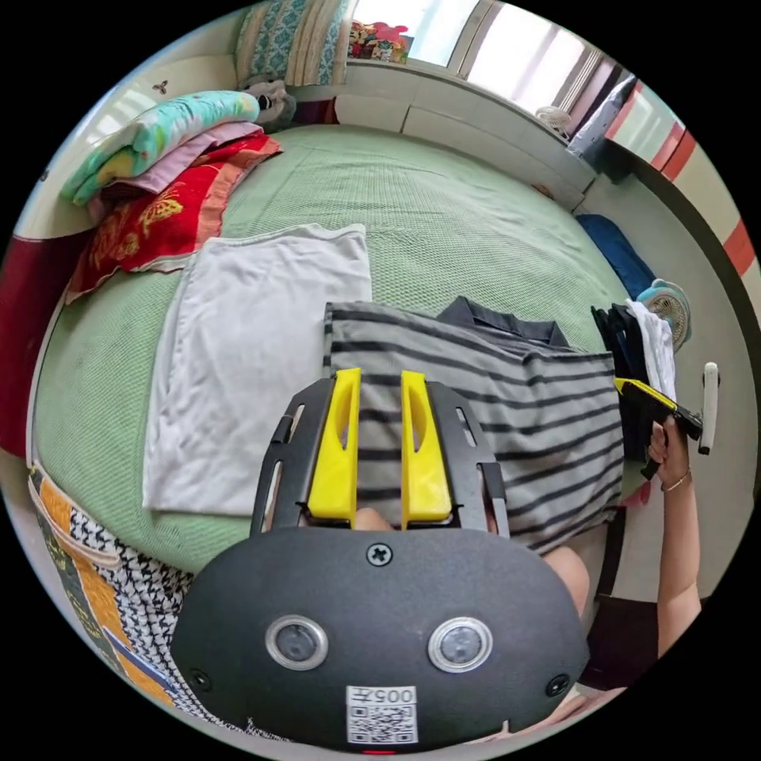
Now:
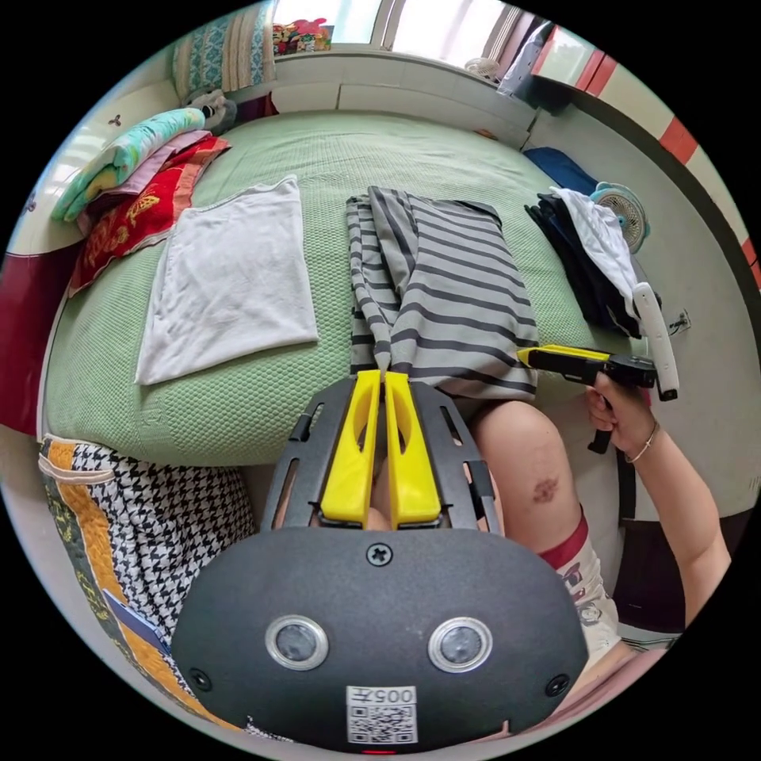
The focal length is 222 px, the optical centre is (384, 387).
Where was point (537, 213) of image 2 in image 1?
[603, 320]
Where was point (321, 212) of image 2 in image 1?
[397, 304]
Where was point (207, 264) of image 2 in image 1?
[234, 353]
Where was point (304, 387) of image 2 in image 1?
hidden
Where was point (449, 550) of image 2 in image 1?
on the gripper
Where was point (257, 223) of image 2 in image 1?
[309, 301]
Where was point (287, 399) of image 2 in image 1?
hidden
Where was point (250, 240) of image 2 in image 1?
[298, 332]
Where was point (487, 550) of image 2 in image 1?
on the gripper
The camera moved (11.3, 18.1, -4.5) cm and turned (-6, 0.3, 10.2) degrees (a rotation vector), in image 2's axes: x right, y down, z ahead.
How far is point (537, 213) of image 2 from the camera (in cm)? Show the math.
Same point in image 1: (603, 320)
Lens distortion: too large to triangulate
Estimated depth ≈ 43.7 cm
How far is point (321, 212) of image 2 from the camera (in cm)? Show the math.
Same point in image 1: (397, 304)
Lens distortion: too large to triangulate
Estimated depth ≈ 33.9 cm
